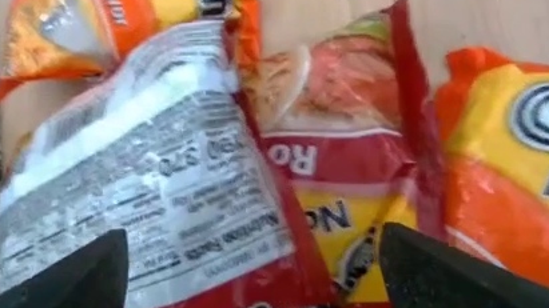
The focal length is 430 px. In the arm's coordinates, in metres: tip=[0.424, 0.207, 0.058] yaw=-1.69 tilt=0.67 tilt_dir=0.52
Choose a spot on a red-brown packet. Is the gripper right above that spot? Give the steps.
Red-brown packet: at (174, 216)
Where the gripper would land: (263, 252)
Error right in the picture ≈ -0.025 m
Error up in the picture ≈ 0.010 m
Picture right, in the arm's axes = (cos(yaw), sin(yaw)) = (cos(-1.69), sin(-1.69)) = (-0.119, -0.993)
Picture up, in the arm's axes = (-sin(yaw), cos(yaw)) = (0.993, -0.119)
Move = error right × picture right + error up × picture up = -0.025 × (-0.119, -0.993) + 0.010 × (0.993, -0.119) = (0.013, 0.024) m
Goal = tip + move = (0.424, 0.207) + (0.013, 0.024) = (0.437, 0.231) m
Length of the move = √(0.013² + 0.024²) = 0.027 m
Lined up (within 0.02 m)? 0.027 ≥ 0.02, so no
